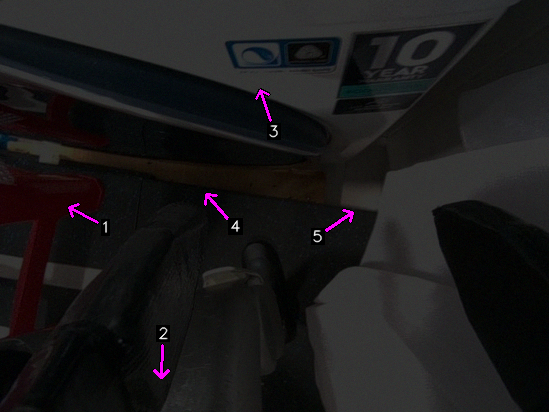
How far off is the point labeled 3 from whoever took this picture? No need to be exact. 19 cm
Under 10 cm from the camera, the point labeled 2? Yes
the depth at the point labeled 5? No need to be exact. 64 cm
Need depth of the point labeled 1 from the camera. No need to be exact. 60 cm
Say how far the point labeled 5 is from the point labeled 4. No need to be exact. 28 cm
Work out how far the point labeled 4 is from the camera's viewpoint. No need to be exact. 66 cm
